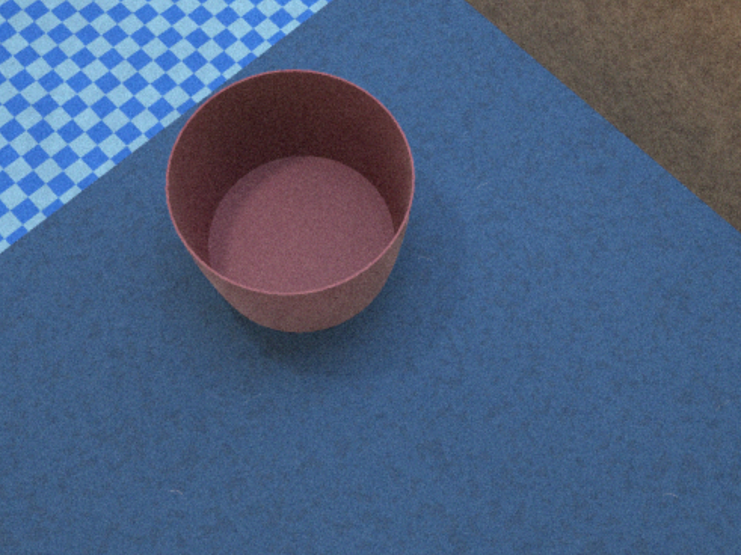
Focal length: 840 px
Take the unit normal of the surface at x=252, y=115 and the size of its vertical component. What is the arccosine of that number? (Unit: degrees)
87
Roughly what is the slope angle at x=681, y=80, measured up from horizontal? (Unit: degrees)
90
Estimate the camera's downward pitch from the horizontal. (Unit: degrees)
72
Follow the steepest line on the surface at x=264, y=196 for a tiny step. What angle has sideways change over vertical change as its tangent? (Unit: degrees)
90
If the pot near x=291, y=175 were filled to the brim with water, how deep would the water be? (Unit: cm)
18.0
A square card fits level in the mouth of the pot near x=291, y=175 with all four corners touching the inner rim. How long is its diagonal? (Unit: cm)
23.7
